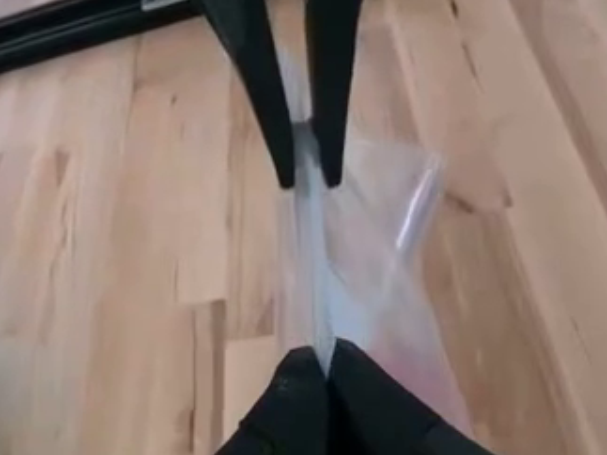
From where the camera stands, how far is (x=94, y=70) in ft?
1.861

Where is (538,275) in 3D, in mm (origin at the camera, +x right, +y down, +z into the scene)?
(125, 26, 333)

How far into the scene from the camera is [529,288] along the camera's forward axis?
1.082 ft

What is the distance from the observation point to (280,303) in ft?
1.177

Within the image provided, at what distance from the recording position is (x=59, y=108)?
1.784 ft

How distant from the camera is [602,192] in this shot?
0.358 m

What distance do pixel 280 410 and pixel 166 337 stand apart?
301 mm

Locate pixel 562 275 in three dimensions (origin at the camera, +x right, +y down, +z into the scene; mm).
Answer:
(137, 26, 330)

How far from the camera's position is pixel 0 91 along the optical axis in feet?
1.927

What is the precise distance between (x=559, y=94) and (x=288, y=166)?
306 mm

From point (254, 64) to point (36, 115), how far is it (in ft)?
1.486

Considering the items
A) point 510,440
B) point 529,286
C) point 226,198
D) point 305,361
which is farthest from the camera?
point 226,198

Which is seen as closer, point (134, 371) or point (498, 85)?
point (134, 371)

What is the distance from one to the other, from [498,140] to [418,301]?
0.423 ft

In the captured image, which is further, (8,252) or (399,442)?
(8,252)

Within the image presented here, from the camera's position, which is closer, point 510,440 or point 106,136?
point 510,440

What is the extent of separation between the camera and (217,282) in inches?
14.95

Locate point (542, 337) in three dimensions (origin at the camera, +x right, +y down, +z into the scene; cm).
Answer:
(12.0, 5.6, 31.1)

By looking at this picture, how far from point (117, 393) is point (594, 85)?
0.357 metres

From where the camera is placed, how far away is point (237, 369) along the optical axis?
33.7 centimetres

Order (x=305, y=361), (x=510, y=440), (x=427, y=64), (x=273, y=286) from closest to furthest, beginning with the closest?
(x=305, y=361)
(x=510, y=440)
(x=273, y=286)
(x=427, y=64)

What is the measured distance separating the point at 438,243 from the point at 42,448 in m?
0.259

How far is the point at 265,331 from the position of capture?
0.349m
